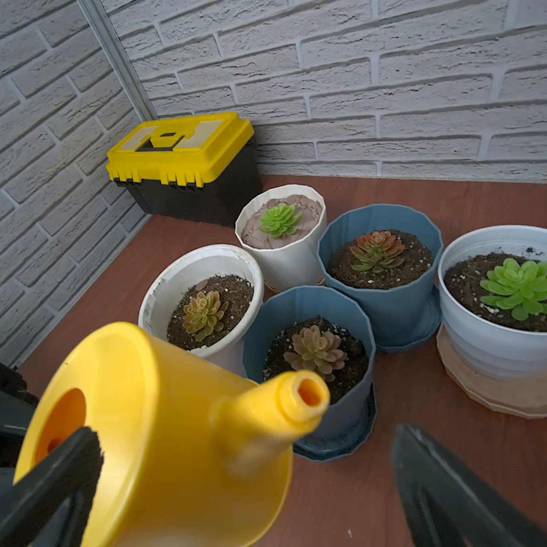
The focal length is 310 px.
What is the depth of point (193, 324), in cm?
40.4
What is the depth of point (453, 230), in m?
0.500
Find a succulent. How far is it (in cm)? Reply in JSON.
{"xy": [523, 286], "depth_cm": 28.9}
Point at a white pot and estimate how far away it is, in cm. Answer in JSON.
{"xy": [505, 352], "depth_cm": 28.7}
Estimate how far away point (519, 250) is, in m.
0.334
